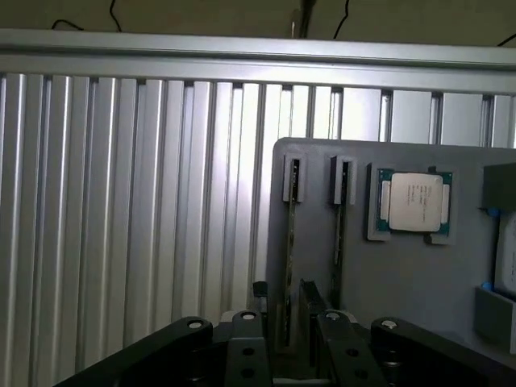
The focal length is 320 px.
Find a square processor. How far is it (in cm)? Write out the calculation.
Pixel: (413, 199)
Opposite edges: (379, 199), (448, 203)
Size in the image = √((448 - 379)² + (203 - 199)²) = 69 px
Actual size ≈ 5.1 cm
Distance from the camera = focal length · actual size / size in the image = 320 · 5.1 / 69 = 23.7 cm
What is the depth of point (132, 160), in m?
0.261
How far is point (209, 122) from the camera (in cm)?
25.9
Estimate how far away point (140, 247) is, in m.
0.260
